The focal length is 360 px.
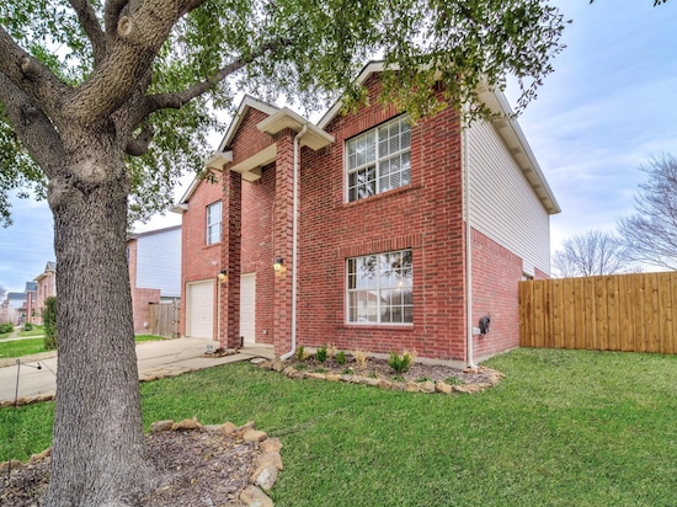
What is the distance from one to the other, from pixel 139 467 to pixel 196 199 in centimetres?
1364

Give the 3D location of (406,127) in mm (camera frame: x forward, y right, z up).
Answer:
(7481, 1472, 2713)

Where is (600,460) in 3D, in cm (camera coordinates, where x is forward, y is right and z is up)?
(300, 224, -177)

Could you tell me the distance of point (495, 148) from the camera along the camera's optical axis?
872 cm

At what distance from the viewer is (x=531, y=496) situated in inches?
99.5

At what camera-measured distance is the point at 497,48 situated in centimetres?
415

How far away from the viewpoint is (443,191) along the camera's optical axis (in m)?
6.67

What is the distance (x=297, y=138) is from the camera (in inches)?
329

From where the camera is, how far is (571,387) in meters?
5.27

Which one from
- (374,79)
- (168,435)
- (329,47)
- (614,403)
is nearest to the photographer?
(168,435)

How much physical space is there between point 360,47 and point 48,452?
6026 millimetres

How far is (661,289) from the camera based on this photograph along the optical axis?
25.5 feet

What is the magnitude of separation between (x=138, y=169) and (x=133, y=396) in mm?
6294

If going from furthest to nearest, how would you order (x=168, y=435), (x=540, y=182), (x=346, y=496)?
(x=540, y=182) > (x=168, y=435) > (x=346, y=496)

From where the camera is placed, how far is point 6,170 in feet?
22.9

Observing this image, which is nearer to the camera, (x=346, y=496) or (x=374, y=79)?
(x=346, y=496)

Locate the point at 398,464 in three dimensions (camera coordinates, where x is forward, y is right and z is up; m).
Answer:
(3.06, 0.51, -1.79)

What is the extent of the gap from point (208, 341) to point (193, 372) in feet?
18.2

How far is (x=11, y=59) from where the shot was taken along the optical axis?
103 inches

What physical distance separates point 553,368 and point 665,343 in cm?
349

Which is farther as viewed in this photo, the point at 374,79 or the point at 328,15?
the point at 374,79

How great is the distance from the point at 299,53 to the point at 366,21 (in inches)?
51.4

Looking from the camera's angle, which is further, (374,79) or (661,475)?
(374,79)
